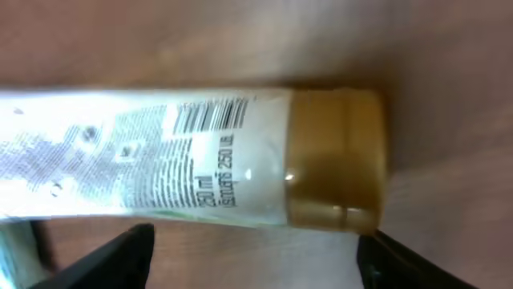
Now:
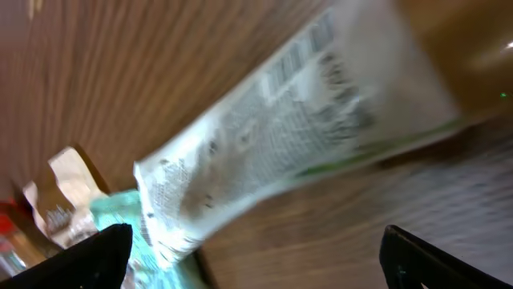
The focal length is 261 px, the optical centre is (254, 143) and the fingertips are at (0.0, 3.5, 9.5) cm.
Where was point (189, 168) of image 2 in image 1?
[49, 137]
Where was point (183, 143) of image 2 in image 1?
[55, 102]
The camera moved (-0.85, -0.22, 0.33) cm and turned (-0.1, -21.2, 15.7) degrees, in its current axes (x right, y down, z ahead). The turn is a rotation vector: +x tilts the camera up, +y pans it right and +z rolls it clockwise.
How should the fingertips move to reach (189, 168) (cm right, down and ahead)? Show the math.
Match in image 1: (49, 137)
Lens distortion: too large to triangulate
Estimated depth ≈ 13.9 cm
Right of the camera = (x - centre x) * depth / focal length = (189 - 254) * 13.9 / 261 = -3.5 cm
Down from the camera = (y - centre y) * depth / focal length = (168 - 143) * 13.9 / 261 = 1.3 cm
From the fingertips = (right, down, depth) - fingertips = (-3.5, 1.3, 13.9) - (0.0, 3.5, 9.5) = (-3.5, -2.2, 4.4) cm
Would the fingertips close on that exact spot? no
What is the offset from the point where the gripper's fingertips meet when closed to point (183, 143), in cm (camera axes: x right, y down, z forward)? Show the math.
Match in image 1: (55, 102)
Lens distortion: small
With the camera's turn undone = (55, 102) rotated by (0.1, 21.2, -15.7) degrees = (175, 143)
Shift in x = 175 - 183 = -8 px, too small to triangulate
Estimated depth ≈ 14.2 cm
Right of the camera = (x - centre x) * depth / focal length = (183 - 254) * 14.2 / 261 = -3.9 cm
Down from the camera = (y - centre y) * depth / focal length = (143 - 143) * 14.2 / 261 = 0.0 cm
From the fingertips = (right, down, depth) - fingertips = (-3.9, 0.0, 14.2) - (0.0, 3.5, 9.5) = (-3.9, -3.5, 4.7) cm
Would the fingertips close on that exact spot? no
